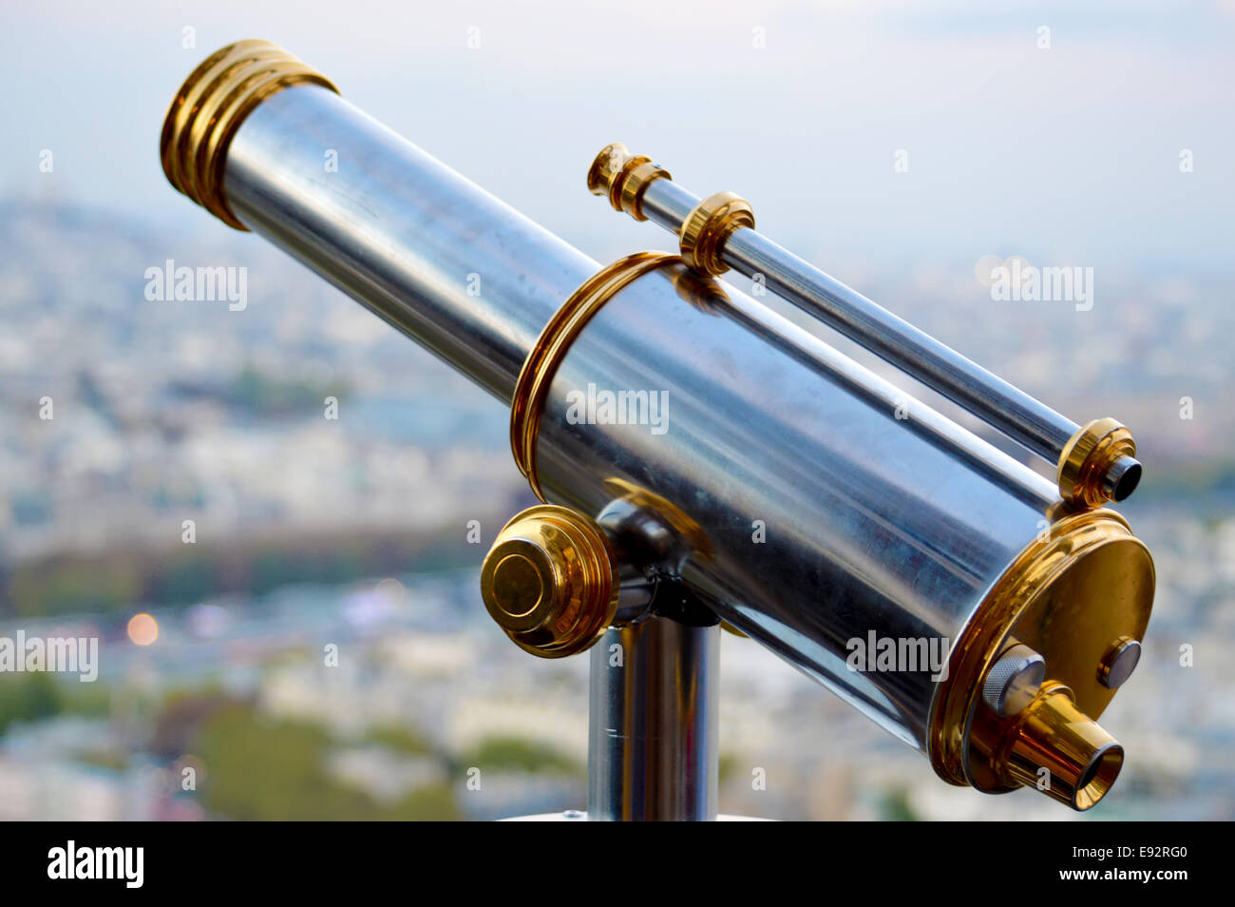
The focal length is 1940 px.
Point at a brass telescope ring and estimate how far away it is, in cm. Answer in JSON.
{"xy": [560, 349], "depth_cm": 112.1}
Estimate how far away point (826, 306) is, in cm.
109.2
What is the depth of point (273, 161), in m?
1.277
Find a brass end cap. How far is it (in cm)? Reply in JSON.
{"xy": [1054, 627], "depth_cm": 97.0}
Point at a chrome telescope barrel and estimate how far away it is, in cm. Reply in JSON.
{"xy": [703, 450], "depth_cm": 105.7}
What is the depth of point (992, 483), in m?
1.006
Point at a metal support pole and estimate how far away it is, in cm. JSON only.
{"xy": [655, 723], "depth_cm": 111.0}
